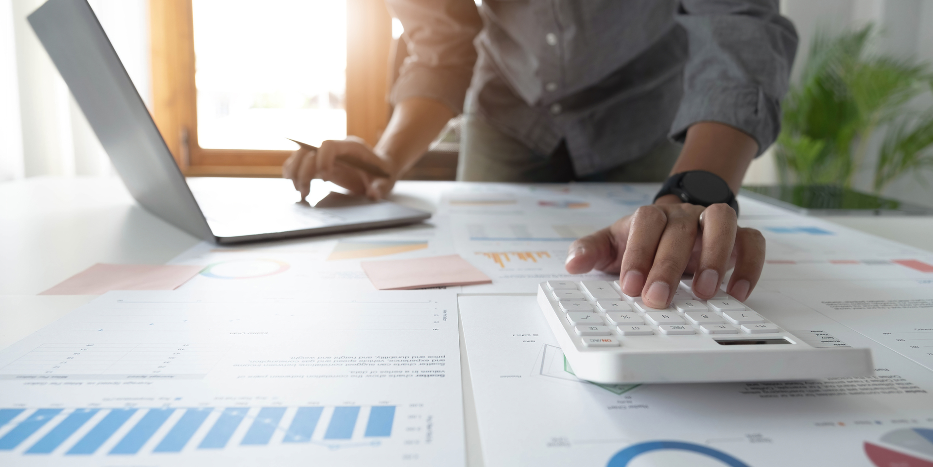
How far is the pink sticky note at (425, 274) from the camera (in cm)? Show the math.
Edges: (369, 278), (479, 270)
Physical span ≈ 9.7 cm
Span in pixels = √((479 - 369)² + (278 - 270)²) = 110 px
Focal length ≈ 530 px
Depth = focal length × physical span / span in pixels = 530 × 9.7 / 110 = 46.7 cm
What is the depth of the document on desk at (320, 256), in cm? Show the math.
Edges: (169, 261), (433, 236)
Physical span ≈ 25.6 cm
Span in pixels = √((433 - 169)² + (261 - 236)²) = 265 px
Depth = focal length × physical span / span in pixels = 530 × 25.6 / 265 = 51.2 cm
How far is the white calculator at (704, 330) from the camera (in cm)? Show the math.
Edges: (555, 336), (869, 349)
Physical span ≈ 15.8 cm
Span in pixels = √((869 - 555)² + (349 - 336)²) = 314 px
Depth = focal length × physical span / span in pixels = 530 × 15.8 / 314 = 26.7 cm
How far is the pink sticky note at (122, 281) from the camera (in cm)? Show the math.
Edges: (41, 293), (203, 267)
Physical span ≈ 13.6 cm
Span in pixels = √((203 - 41)² + (293 - 267)²) = 164 px
Depth = focal length × physical span / span in pixels = 530 × 13.6 / 164 = 44.0 cm
